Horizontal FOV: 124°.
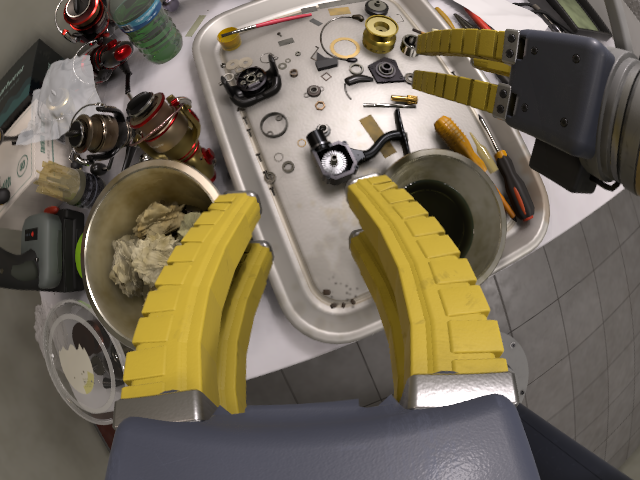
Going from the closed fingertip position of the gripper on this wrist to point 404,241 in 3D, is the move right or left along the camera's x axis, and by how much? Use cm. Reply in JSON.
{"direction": "right", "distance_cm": 3.4}

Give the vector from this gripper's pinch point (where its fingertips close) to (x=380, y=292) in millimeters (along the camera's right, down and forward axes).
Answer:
(31, 29, -28)

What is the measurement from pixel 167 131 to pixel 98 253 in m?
0.154

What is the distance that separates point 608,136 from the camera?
76 mm

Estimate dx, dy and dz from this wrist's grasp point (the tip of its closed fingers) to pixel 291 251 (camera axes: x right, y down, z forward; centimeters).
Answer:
(-2.2, 1.9, 15.1)

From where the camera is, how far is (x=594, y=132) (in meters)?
0.079

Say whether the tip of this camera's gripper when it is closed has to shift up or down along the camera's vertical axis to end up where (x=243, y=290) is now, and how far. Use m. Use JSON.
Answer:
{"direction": "down", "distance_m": 0.029}

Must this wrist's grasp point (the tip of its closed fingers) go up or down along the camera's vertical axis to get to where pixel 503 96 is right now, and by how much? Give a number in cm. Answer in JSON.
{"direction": "up", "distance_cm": 6.4}

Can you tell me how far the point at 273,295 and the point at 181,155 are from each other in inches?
6.54

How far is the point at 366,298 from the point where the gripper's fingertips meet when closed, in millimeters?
169

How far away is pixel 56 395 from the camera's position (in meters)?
0.878

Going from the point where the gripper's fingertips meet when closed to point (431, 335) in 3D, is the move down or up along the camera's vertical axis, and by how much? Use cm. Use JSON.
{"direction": "down", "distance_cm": 3.0}

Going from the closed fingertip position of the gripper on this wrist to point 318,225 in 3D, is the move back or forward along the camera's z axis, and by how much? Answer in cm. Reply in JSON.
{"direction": "forward", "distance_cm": 15.3}

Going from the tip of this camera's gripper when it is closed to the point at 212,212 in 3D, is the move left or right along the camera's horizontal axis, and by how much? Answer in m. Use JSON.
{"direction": "left", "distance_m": 0.040}

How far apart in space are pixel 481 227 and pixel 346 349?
0.855m

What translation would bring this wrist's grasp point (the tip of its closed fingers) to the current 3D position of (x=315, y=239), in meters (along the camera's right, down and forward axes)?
(0.002, 0.006, 0.152)

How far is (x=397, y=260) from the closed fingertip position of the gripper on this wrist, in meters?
0.067

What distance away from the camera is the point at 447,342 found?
6.2 centimetres

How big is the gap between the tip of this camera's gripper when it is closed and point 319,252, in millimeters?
152

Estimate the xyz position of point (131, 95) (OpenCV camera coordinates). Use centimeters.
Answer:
(-24.2, -18.6, 29.4)
